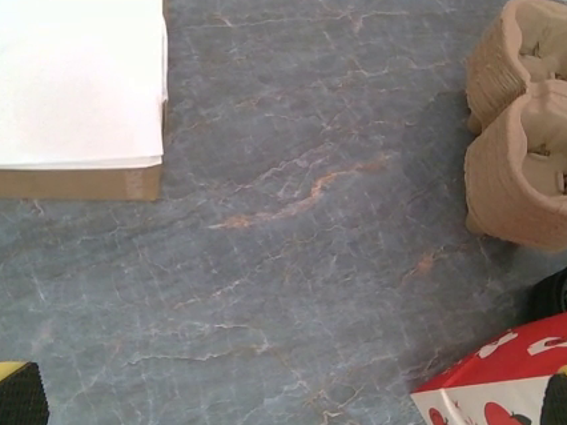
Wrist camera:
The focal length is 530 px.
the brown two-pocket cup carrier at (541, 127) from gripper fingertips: 40 centimeters
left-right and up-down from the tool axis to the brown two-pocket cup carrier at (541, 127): right: 20 centimeters; down: 6 centimeters
